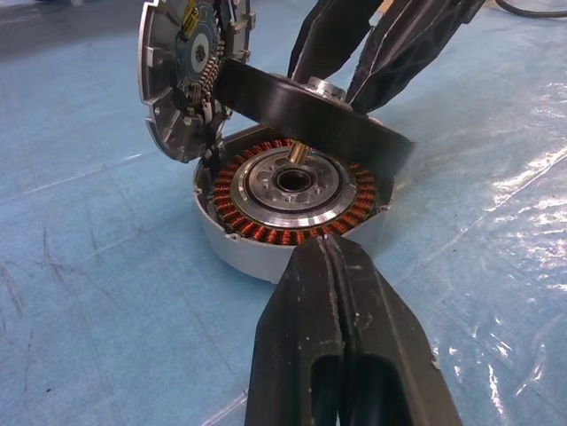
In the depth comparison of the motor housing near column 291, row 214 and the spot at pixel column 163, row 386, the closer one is the spot at pixel column 163, row 386.
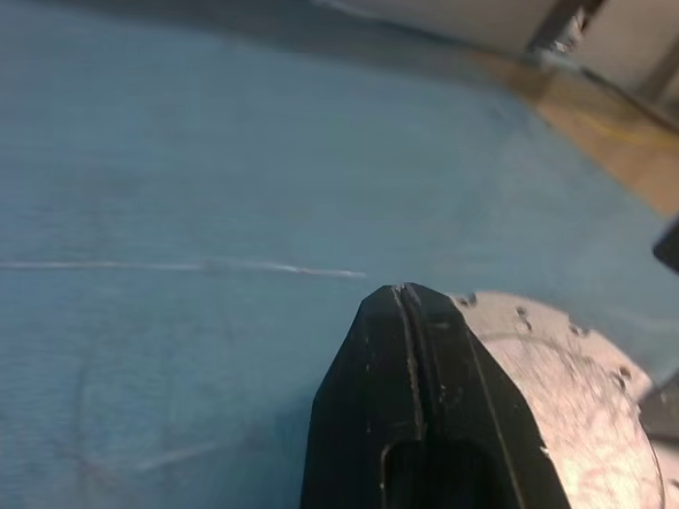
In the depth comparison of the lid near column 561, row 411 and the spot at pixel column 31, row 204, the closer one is the lid near column 561, row 411.
